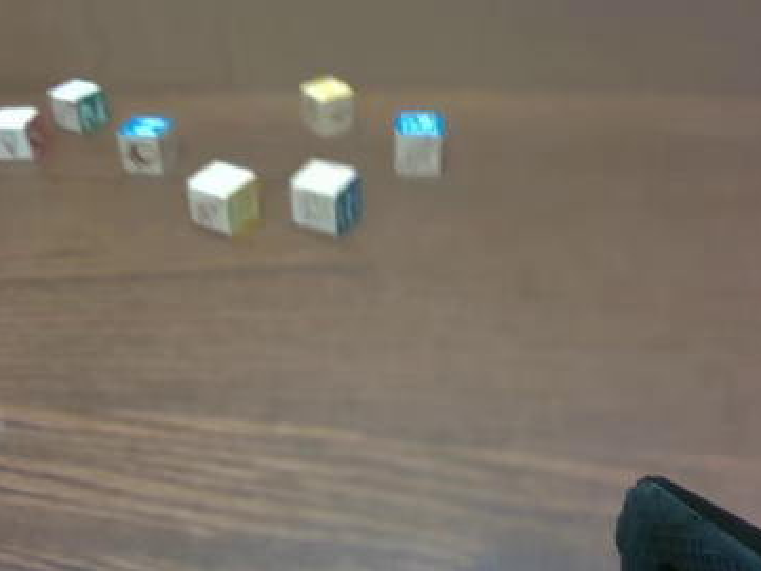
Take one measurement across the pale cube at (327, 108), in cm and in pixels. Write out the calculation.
Real size ~ 4.3 cm
Edge pixels: (327, 76), (327, 135)
Size in the image = 135 - 76 = 59 px
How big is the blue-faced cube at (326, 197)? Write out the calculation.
Real size ~ 4.5 cm
Edge pixels: (326, 161), (326, 232)
Size in the image = 232 - 161 = 71 px
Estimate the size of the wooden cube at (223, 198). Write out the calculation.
Real size ~ 4.2 cm
Edge pixels: (188, 198), (258, 198)
Size in the image = 258 - 188 = 70 px
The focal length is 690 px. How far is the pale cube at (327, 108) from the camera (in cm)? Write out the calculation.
Distance from the camera = focal length * real size / size in the image = 690 * 4.3 / 59 = 50.3 cm
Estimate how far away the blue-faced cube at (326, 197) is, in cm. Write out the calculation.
Distance from the camera = focal length * real size / size in the image = 690 * 4.5 / 71 = 43.7 cm
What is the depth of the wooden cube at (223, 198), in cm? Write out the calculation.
Distance from the camera = focal length * real size / size in the image = 690 * 4.2 / 70 = 41.4 cm
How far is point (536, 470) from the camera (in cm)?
26.5
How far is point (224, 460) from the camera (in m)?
0.280
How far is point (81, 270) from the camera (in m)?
0.397
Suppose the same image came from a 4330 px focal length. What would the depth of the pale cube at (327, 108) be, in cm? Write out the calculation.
Distance from the camera = focal length * real size / size in the image = 4330 * 4.3 / 59 = 315.6 cm
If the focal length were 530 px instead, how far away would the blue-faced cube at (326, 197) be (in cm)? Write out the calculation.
Distance from the camera = focal length * real size / size in the image = 530 * 4.5 / 71 = 33.6 cm
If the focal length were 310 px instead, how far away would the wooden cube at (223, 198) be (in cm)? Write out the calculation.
Distance from the camera = focal length * real size / size in the image = 310 * 4.2 / 70 = 18.6 cm
